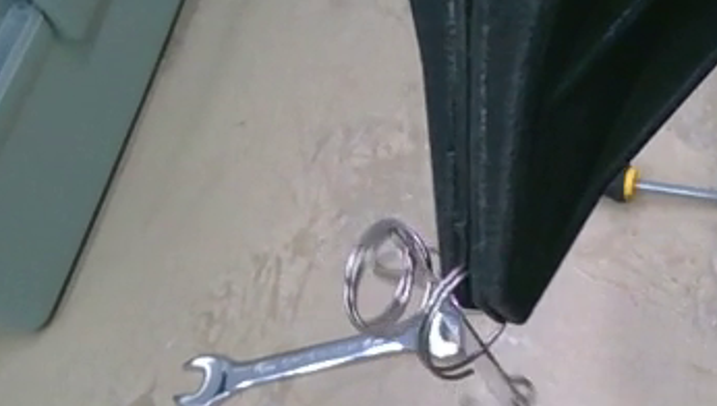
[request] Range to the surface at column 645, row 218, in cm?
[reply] Estimated at 44.4 cm.
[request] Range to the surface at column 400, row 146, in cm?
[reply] Estimated at 53.7 cm.
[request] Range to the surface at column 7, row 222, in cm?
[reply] Estimated at 53.4 cm.
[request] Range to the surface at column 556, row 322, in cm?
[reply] Estimated at 43.3 cm.
